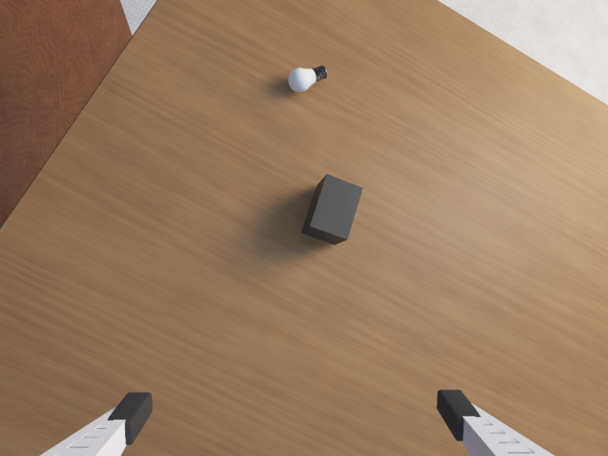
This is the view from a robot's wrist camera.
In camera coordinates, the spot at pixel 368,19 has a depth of 464mm.
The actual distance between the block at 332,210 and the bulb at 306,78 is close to 142mm.
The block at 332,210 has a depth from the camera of 375mm.
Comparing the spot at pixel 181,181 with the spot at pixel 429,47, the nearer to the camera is the spot at pixel 181,181.
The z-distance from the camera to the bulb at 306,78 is 414mm.
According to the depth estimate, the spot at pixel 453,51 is 480mm from the camera.
